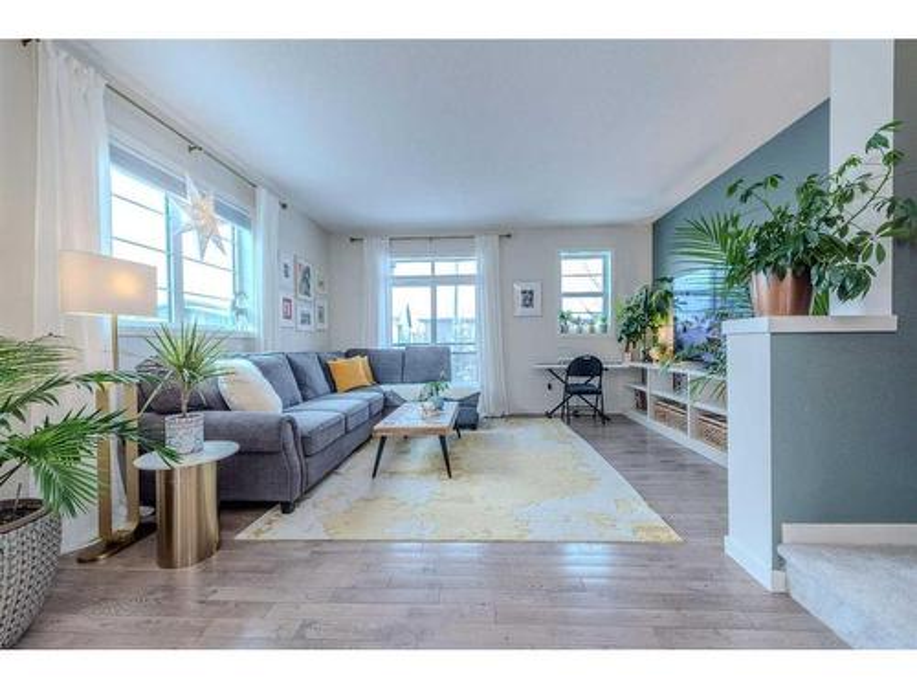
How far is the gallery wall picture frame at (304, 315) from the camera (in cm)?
497.3
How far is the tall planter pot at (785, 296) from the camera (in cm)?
167.5
